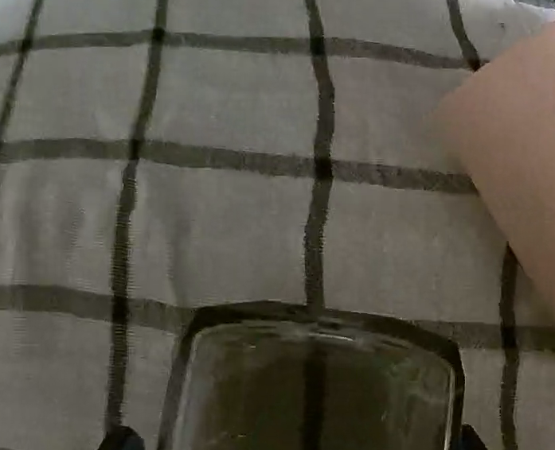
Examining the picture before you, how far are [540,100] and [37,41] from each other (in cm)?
18.3

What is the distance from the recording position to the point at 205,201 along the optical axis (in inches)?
5.92

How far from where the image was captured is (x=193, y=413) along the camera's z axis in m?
0.085

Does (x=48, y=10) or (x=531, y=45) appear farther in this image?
(x=48, y=10)

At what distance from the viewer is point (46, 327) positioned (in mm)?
138

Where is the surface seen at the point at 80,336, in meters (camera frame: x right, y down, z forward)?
(-0.060, 0.032, 0.138)

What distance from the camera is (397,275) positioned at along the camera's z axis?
142 millimetres

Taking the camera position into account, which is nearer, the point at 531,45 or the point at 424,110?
the point at 531,45

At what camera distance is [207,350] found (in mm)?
89

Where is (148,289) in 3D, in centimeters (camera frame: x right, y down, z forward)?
(-3.8, 1.9, 14.2)

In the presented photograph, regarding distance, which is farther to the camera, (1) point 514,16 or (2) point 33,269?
(1) point 514,16

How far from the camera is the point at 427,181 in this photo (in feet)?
0.498

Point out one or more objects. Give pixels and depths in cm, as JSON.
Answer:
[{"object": "checked cloth", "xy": [138, 202], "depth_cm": 15.0}]

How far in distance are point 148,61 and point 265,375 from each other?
12.9 centimetres

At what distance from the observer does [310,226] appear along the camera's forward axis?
147 millimetres

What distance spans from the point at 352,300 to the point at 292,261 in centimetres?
2.1

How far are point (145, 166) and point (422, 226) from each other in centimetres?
8.9

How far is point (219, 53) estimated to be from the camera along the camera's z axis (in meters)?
0.170
